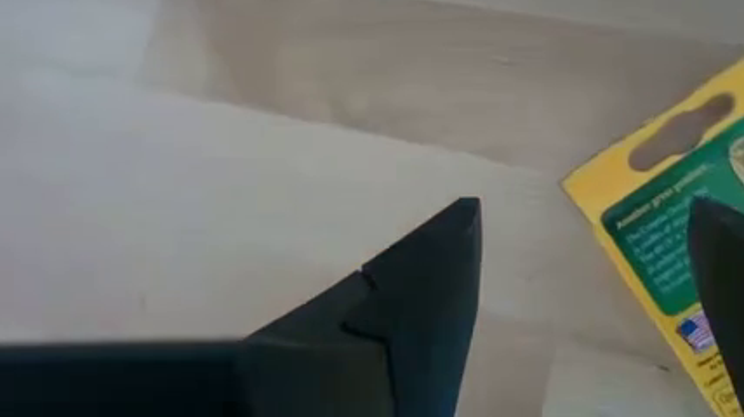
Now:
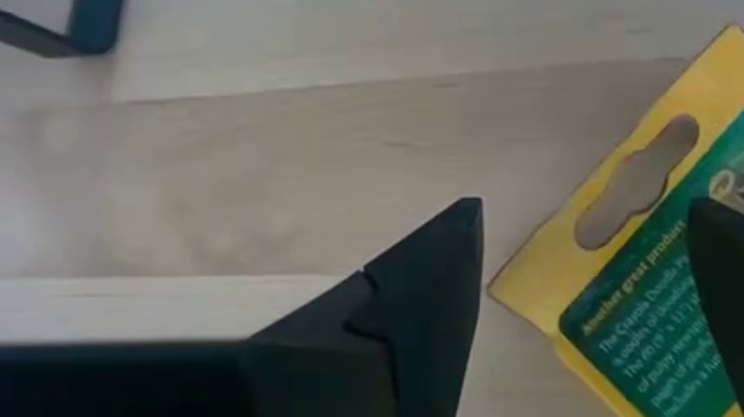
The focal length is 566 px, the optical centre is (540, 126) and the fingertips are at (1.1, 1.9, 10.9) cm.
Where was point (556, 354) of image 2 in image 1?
[595, 236]
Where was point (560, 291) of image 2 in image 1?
[608, 194]
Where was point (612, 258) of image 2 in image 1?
[650, 180]
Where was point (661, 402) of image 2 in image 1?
[660, 281]
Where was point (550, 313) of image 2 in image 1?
[597, 208]
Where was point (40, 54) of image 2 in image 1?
out of view
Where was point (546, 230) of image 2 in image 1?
[609, 151]
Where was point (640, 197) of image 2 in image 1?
[680, 143]
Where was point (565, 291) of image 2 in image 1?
[612, 195]
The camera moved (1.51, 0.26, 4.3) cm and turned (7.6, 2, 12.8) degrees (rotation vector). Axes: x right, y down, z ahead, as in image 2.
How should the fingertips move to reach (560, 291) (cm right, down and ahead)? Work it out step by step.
Same point in image 1: (608, 194)
Lens distortion: small
Without the rotation = (608, 194) rotated by (-7.6, -2, -12.8) degrees = (612, 256)
Parallax in x = 612 − 560 = 52 px
Pixels from centre = 612 − 540 = 72 px
Depth = (focal length × move right − pixels from centre × move ahead) ÷ parallax = (566 × 1.51 − 72 × 4.3) ÷ 52 = (854.66 − 309.6) ÷ 52 = 545.06 ÷ 52 = 10.5 cm
Right of the camera = (x − centre x) × depth ÷ focal length = (560 − 540) × 10.5 ÷ 566 = 0.4 cm
Down from the camera = (y − centre y) × depth ÷ focal length = (291 − 126) × 10.5 ÷ 566 = 3.1 cm
From the fingertips = (right, down, depth) − fingertips = (0.4, 3.1, 10.5) − (1.1, 1.9, 10.9) = (-0.7, 1.2, -0.4) cm
Would closing now pinch that exact spot? yes
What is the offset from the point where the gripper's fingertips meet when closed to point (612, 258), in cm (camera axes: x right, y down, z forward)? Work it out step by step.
Same point in image 1: (650, 180)
Lens distortion: small
Without the rotation = (650, 180) rotated by (-7.6, -2, -12.8) degrees = (649, 232)
Parallax in x = 649 − 612 = 37 px
Pixels from centre = 649 − 540 = 109 px
Depth = (focal length × move right − pixels from centre × move ahead) ÷ parallax = (566 × 1.51 − 109 × 4.3) ÷ 37 = (854.66 − 468.7) ÷ 37 = 385.96 ÷ 37 = 10.4 cm
Right of the camera = (x − centre x) × depth ÷ focal length = (612 − 540) × 10.4 ÷ 566 = 1.3 cm
Down from the camera = (y − centre y) × depth ÷ focal length = (258 − 126) × 10.4 ÷ 566 = 2.4 cm
From the fingertips = (right, down, depth) − fingertips = (1.3, 2.4, 10.4) − (1.1, 1.9, 10.9) = (0.2, 0.5, -0.5) cm
Would closing now pinch that exact spot? yes
